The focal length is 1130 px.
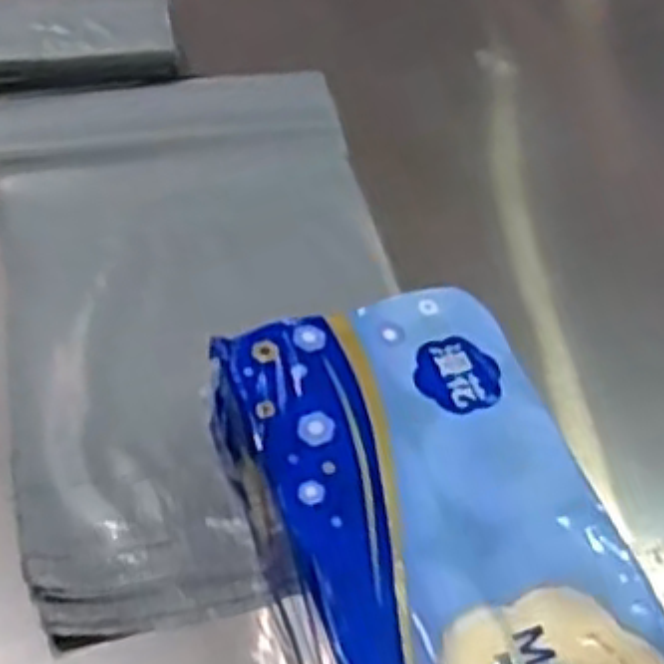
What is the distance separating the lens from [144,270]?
3.254ft

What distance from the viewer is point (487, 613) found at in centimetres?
70.7

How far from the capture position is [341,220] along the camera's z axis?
3.455ft

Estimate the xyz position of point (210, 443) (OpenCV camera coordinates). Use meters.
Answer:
(-0.093, 0.085, 0.879)

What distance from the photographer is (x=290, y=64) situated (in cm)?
121.3

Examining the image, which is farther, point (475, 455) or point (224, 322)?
point (224, 322)

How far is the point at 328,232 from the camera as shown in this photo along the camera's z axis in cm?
104.3

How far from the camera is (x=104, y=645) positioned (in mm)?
772

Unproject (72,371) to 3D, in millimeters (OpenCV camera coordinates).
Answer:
(-207, 31, 907)

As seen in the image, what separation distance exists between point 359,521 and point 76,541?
21.4 cm

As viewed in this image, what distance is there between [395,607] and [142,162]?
546 mm

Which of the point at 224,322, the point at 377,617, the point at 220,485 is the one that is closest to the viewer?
the point at 377,617

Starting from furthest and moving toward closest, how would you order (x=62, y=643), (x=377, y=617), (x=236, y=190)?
(x=236, y=190) → (x=62, y=643) → (x=377, y=617)

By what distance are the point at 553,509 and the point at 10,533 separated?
37.7 cm

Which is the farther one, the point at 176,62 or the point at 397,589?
the point at 176,62

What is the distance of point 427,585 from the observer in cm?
71.5

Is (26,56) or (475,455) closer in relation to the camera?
(475,455)

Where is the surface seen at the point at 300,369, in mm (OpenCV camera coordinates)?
(-23, 26, 806)

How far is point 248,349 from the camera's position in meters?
0.81

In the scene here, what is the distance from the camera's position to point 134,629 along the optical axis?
2.571 feet

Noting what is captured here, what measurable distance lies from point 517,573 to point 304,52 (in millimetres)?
683

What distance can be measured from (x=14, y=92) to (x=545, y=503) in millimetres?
659

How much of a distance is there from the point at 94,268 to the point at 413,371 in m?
0.33
